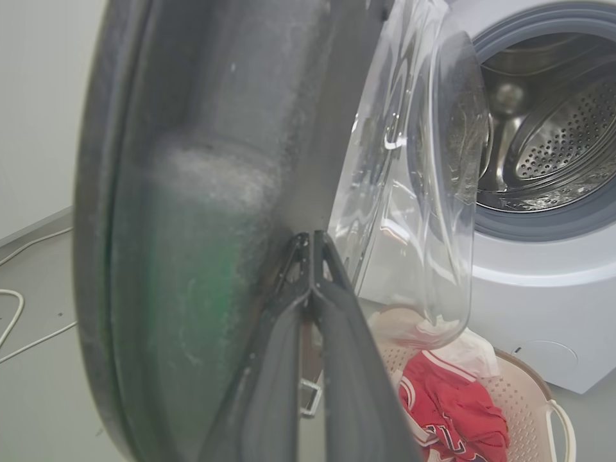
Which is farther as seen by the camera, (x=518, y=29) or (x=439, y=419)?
(x=439, y=419)

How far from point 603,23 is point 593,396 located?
28.88 inches

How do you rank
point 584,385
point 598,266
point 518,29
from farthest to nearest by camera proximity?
point 584,385 → point 598,266 → point 518,29

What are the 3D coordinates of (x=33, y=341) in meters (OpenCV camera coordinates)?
(-0.573, 0.231, 0.662)

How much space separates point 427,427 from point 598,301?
35.4cm

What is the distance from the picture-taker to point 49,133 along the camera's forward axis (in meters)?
0.736

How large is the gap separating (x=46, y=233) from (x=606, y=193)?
1.331 m

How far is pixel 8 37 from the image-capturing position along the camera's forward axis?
595 millimetres

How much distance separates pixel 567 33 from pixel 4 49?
966 mm

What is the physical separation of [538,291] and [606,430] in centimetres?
35.5

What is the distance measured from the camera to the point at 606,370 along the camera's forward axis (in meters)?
0.565

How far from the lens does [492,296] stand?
0.581 meters

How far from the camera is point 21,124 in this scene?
2.267ft

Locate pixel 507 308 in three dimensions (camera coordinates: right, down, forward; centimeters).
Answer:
(37.5, 14.7, 58.0)

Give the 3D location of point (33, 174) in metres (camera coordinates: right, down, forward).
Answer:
(-0.662, -0.137, 0.759)

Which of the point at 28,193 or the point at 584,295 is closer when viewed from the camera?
the point at 584,295

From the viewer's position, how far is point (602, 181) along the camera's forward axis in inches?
18.27

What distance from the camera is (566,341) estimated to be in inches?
22.27

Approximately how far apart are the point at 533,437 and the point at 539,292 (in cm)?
23.1

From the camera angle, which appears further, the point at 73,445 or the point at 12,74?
the point at 12,74

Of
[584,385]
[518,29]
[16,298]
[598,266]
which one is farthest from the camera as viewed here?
[16,298]

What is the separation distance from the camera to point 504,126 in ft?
2.503

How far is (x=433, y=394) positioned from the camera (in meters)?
0.534
